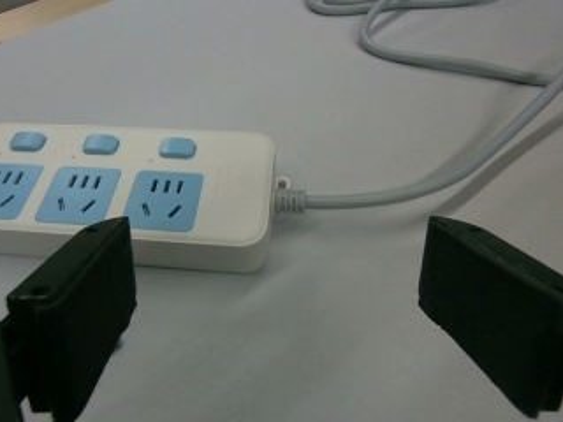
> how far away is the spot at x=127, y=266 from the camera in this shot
From the viewpoint of this photo, the spot at x=127, y=266 is 9.0 cm away.
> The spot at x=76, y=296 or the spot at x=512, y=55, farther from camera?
Between the spot at x=512, y=55 and the spot at x=76, y=296, the one that lies farther from the camera is the spot at x=512, y=55.
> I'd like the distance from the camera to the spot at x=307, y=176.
The scene depth at the spot at x=307, y=176 is 22.9 cm.
